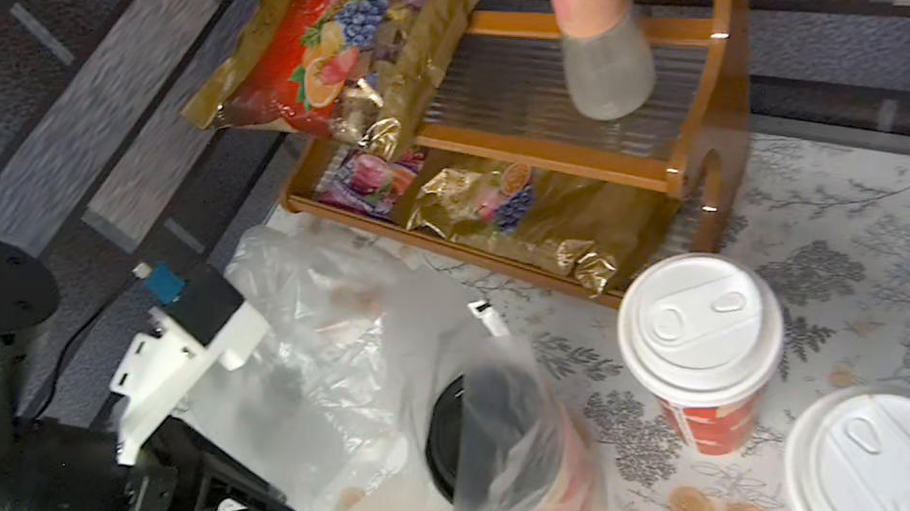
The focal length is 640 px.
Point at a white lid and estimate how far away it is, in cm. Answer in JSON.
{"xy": [702, 314], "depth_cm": 37.3}
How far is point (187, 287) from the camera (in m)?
0.31
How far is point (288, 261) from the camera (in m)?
0.71
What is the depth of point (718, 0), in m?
0.44
